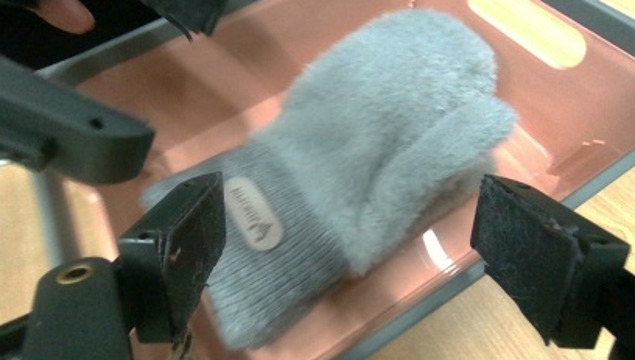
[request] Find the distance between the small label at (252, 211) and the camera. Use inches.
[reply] Depth: 5.8 inches.
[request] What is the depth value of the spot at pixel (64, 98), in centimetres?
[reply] The depth is 7.4 centimetres.
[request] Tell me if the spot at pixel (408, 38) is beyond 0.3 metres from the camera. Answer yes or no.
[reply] No.
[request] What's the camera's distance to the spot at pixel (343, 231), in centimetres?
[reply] About 15.0 centimetres from the camera.
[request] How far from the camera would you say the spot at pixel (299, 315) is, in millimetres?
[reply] Looks like 146 millimetres.
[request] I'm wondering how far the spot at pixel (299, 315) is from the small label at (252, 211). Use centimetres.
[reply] About 4.9 centimetres apart.
